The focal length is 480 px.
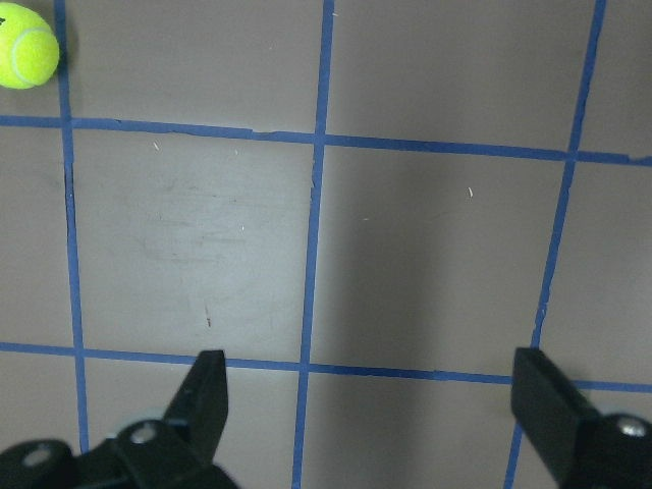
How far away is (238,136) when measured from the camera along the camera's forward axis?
453 mm

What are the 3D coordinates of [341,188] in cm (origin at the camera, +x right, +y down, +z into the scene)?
(0.7, -5.2, 46.5)

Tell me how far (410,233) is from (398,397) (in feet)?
0.600

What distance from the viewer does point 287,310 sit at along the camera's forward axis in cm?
49.5

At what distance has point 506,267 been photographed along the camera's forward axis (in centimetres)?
48.2

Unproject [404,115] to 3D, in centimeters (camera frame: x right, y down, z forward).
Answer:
(6.6, -11.9, 44.8)

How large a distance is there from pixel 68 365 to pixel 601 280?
0.567 m

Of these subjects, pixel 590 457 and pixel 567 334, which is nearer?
pixel 590 457

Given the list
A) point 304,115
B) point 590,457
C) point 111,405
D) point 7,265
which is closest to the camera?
point 590,457

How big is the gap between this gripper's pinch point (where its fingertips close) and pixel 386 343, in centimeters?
35.3

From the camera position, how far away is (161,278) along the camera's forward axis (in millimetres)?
487

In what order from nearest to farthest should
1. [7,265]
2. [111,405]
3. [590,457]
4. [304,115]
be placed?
[590,457] → [304,115] → [7,265] → [111,405]

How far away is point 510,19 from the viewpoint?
427 mm

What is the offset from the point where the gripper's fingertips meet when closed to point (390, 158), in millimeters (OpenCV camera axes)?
(43, -120, 298)

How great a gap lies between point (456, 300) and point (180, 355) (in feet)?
0.972

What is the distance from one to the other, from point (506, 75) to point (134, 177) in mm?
365

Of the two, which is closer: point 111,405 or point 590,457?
point 590,457

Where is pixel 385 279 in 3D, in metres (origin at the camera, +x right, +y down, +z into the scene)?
(0.052, 0.038, 0.486)

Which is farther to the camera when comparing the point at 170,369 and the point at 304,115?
the point at 170,369

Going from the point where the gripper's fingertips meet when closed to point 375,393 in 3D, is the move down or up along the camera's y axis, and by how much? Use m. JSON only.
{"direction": "down", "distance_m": 0.125}

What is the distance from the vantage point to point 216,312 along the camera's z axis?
0.496 meters

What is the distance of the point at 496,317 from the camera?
0.495 meters

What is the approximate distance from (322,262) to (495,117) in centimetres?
21.6

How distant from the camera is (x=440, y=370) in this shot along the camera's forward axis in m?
0.510

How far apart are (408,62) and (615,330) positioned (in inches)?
13.73

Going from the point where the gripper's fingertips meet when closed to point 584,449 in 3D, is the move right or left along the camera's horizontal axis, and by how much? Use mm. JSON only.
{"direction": "right", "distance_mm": 41}

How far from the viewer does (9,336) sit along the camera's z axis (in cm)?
50.4
